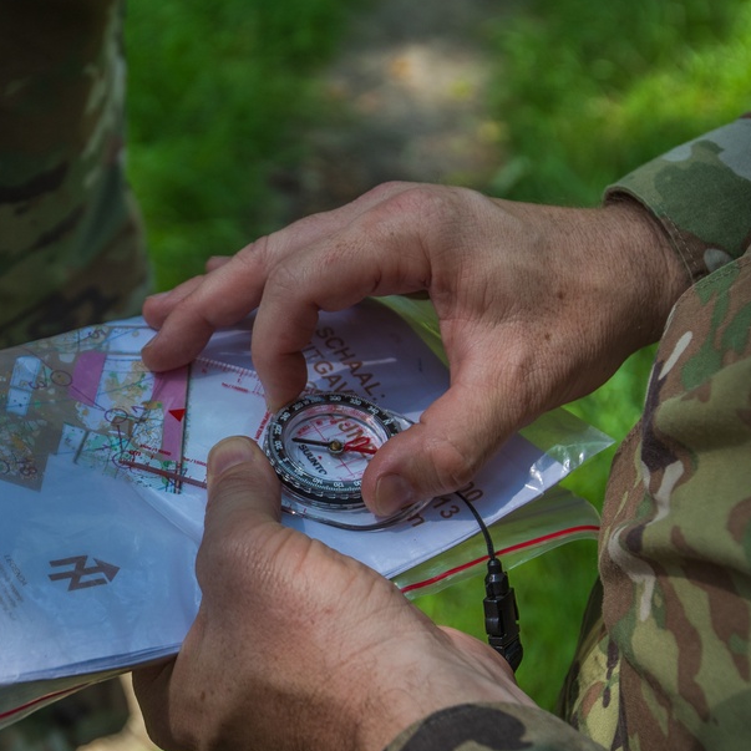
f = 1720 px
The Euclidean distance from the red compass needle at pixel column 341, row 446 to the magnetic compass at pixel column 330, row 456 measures 0.7 centimetres.
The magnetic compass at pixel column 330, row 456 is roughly 5.4 centimetres across.
